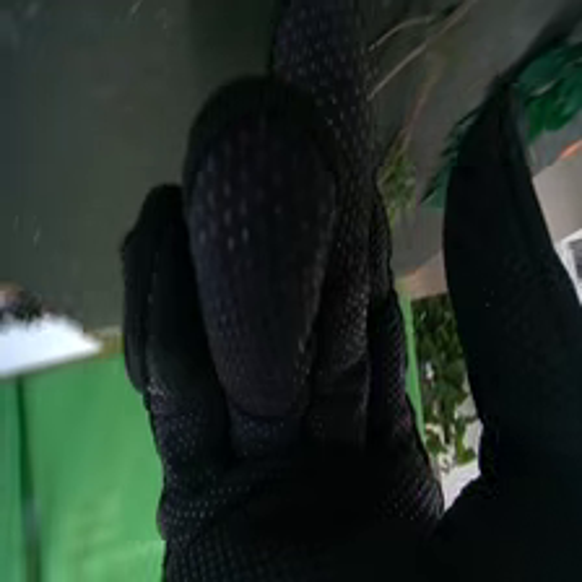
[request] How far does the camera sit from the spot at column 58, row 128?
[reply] 0.124 m
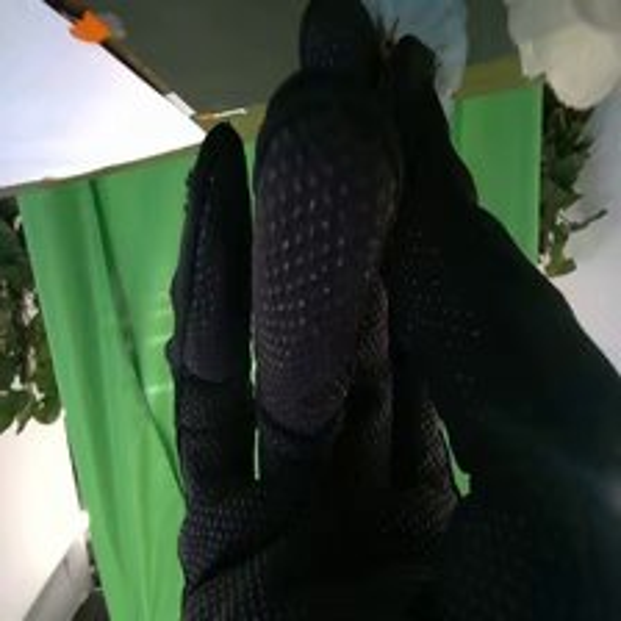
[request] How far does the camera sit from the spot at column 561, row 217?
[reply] 2.603 m
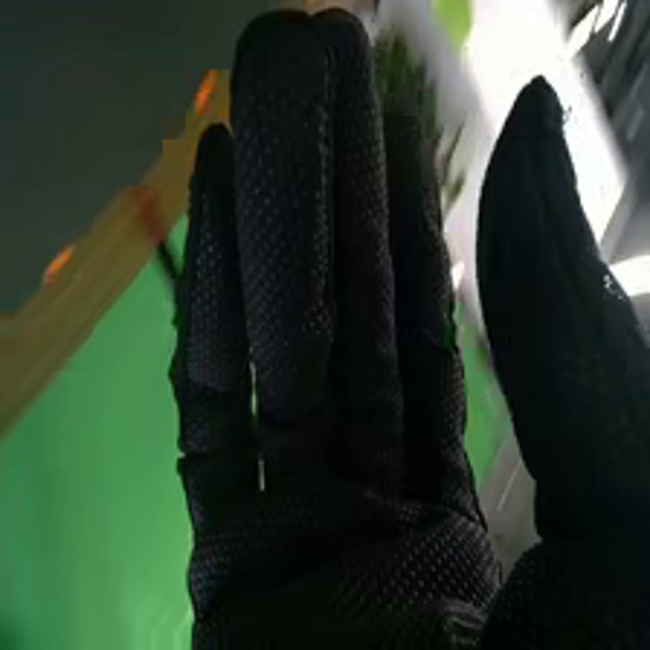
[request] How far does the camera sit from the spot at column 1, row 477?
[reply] 1.045 m
